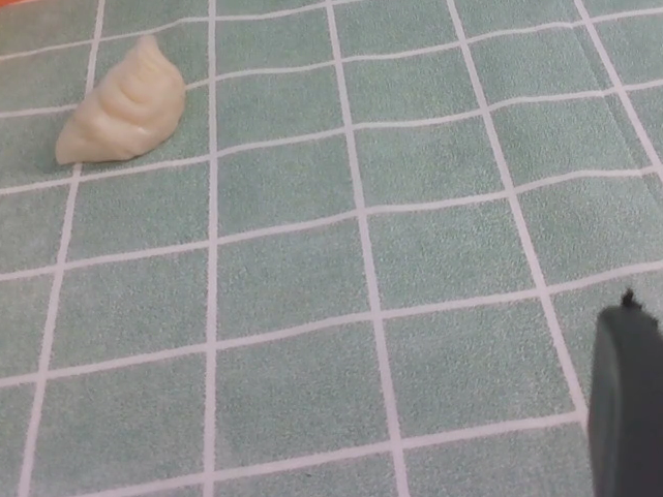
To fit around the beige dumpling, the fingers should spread 29 mm.
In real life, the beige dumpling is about 46 mm long.
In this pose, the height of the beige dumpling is 23 mm.
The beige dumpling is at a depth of 320 mm.
